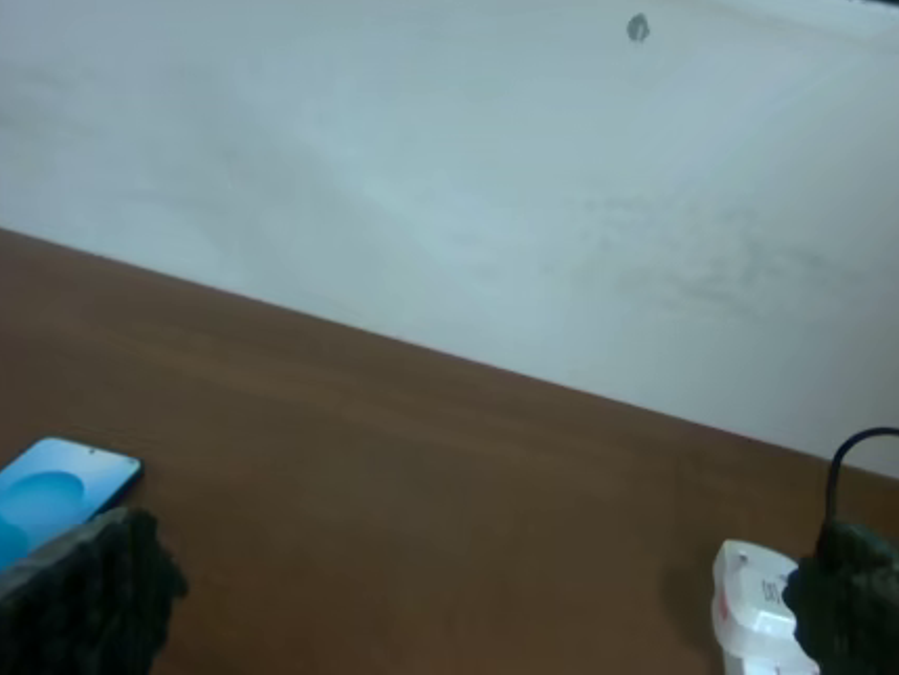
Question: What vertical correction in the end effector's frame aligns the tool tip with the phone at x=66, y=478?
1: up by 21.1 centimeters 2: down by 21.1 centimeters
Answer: 2

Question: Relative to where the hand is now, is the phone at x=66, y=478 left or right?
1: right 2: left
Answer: 2

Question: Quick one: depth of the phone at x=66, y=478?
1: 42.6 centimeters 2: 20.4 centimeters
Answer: 1

